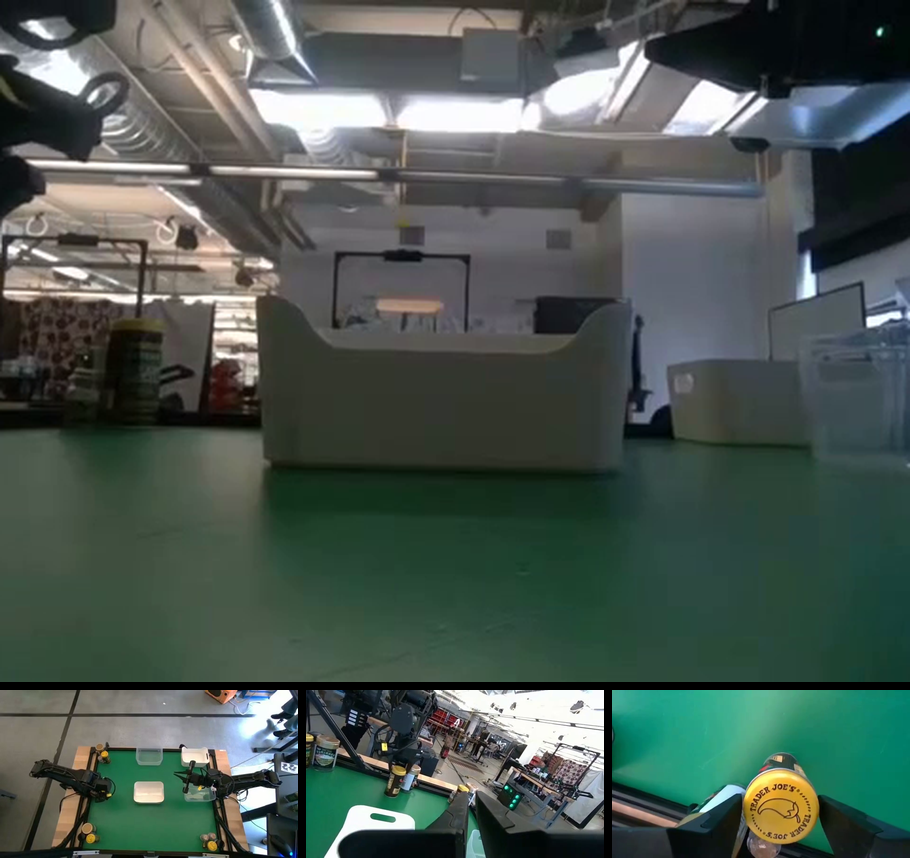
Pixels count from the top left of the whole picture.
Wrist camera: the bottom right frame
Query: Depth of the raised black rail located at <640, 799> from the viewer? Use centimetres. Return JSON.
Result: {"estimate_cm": 22.0}
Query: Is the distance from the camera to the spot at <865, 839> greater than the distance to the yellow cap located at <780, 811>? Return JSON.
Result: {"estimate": false}
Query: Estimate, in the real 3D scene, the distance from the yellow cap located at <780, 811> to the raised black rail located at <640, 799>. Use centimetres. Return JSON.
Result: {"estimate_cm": 23.2}
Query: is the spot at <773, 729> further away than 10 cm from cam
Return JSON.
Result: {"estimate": true}
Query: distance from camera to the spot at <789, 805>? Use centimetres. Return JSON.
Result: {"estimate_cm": 8.9}
